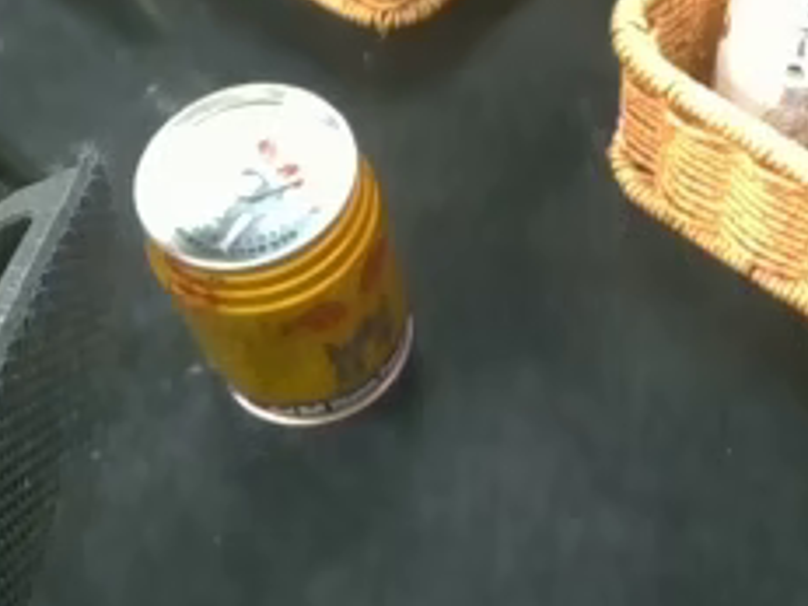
Where along the depth axis is the gold can at 267,253, counting from the camera?
Answer: 0.286 meters
Longest visible extent of the gold can at 267,253?
Answer: 0.106 meters
Grasp planning: width of the gold can at 267,253?
Answer: 0.061 meters
